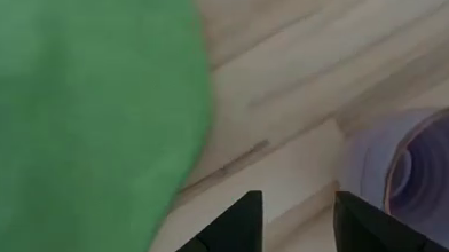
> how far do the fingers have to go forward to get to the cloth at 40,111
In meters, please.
Around 0.126 meters
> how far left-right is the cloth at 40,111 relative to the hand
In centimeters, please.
Left by 15.4 centimeters
